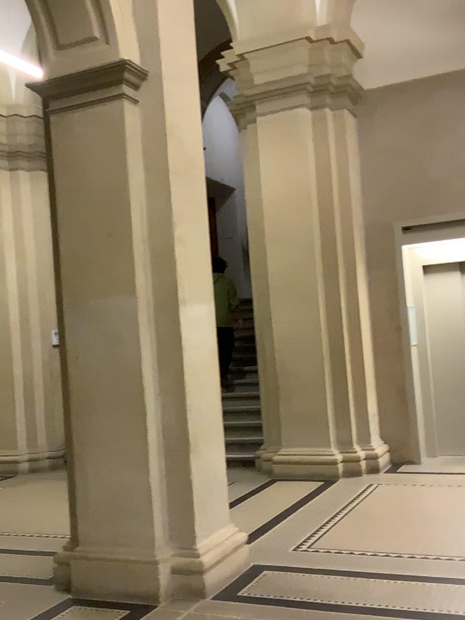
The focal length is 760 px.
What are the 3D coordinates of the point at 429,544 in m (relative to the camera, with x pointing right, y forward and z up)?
(1.27, 5.00, -1.51)

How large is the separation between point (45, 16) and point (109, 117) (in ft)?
2.47

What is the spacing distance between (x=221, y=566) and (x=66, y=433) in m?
1.30

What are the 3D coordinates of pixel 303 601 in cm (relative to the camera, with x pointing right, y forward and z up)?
(39, 424, -161)

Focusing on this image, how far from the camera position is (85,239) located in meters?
4.62

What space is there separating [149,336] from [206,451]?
0.82m

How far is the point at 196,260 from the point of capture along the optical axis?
4.98 metres

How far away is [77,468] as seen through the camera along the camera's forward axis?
4.64 meters

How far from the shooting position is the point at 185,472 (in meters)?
4.73

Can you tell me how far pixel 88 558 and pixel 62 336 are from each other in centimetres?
136

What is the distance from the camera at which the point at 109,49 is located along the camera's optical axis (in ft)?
15.1

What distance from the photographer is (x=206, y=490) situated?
4782mm

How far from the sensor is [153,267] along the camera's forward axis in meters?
4.72

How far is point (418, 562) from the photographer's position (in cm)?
470

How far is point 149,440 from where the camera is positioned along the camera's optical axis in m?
4.58

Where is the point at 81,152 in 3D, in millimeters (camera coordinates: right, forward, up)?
(-929, 4637, 964)
